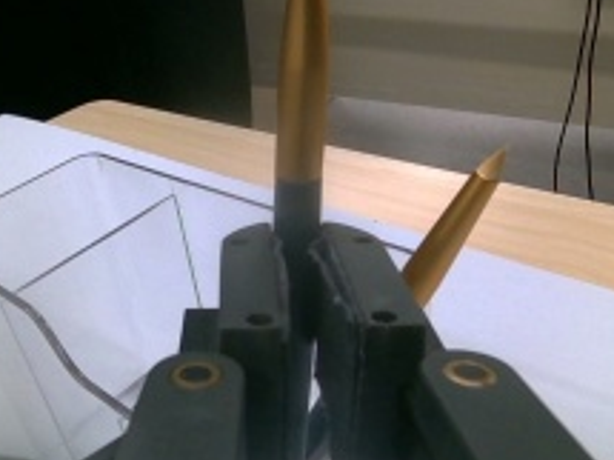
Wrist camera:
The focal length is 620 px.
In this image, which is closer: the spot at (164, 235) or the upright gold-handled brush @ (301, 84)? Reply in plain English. The upright gold-handled brush @ (301, 84) is closest.
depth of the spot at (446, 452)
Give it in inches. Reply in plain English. Roughly 2.5 inches from the viewpoint.
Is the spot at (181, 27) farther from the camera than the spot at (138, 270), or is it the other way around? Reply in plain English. The spot at (181, 27) is further.
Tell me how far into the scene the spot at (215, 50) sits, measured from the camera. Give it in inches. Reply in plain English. It's about 50.6 inches away.
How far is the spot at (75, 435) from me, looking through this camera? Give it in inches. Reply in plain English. I'd estimate 6.3 inches.
